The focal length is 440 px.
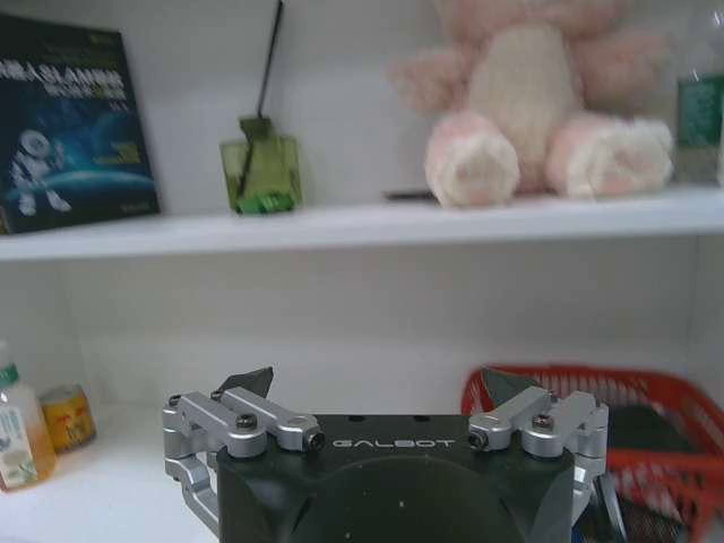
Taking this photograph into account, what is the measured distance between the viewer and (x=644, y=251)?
508 millimetres

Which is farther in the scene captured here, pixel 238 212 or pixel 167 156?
pixel 167 156

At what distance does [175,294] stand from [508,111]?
0.568m

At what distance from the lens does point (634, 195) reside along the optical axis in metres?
0.328

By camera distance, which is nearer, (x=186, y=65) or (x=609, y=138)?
(x=609, y=138)

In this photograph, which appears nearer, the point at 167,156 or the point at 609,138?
the point at 609,138

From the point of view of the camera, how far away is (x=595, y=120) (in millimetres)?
350

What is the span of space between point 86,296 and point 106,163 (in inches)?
11.49

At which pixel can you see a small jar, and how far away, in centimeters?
[67,417], 66.1 centimeters

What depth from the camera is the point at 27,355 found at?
2.377 ft

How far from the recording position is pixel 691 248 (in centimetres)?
49.4

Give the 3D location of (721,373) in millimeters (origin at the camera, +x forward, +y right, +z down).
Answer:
(445, 370, 101)

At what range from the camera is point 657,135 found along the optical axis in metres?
0.310

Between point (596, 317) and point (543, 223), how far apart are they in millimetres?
299

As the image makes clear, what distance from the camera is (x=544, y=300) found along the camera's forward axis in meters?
0.553

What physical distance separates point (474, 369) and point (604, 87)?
0.367 m

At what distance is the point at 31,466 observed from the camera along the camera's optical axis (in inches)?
23.73

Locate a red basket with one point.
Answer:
[634, 442]

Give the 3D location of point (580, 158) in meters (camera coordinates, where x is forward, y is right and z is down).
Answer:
(0.333, 0.170, -0.088)
